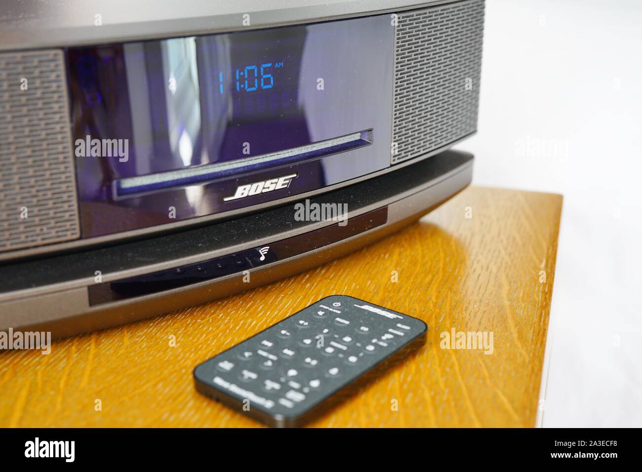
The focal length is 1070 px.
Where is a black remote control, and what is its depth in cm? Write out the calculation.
Pixel: (307, 360)
Edges: (201, 393), (419, 320)
Size in pixels = √((419 − 201)² + (393 − 320)²) = 230 px
Actual size ≈ 10.0 cm
Distance from the camera = focal length × actual size ÷ size in pixels = 1070 × 10.0 ÷ 230 = 46.5 cm
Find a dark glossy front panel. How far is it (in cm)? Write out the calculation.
Pixel: (226, 117)
Edges: (77, 151), (390, 81)
Size in pixels = √((390 − 77)² + (151 − 81)²) = 321 px
Actual size ≈ 14.6 cm
Distance from the camera = focal length × actual size ÷ size in pixels = 1070 × 14.6 ÷ 321 = 48.7 cm
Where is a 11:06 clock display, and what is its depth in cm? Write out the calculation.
Pixel: (251, 78)
Edges: (218, 86), (282, 66)
Size in pixels = √((282 − 218)² + (86 − 66)²) = 67 px
Actual size ≈ 3.1 cm
Distance from the camera = focal length × actual size ÷ size in pixels = 1070 × 3.1 ÷ 67 = 49.5 cm
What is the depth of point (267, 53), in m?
0.492
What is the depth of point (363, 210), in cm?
56.7
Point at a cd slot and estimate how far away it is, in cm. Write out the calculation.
Pixel: (235, 166)
Edges: (114, 190), (370, 138)
Size in pixels = √((370 − 114)² + (190 − 138)²) = 261 px
Actual size ≈ 12.1 cm
Distance from the camera = focal length × actual size ÷ size in pixels = 1070 × 12.1 ÷ 261 = 49.6 cm
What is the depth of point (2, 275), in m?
0.468
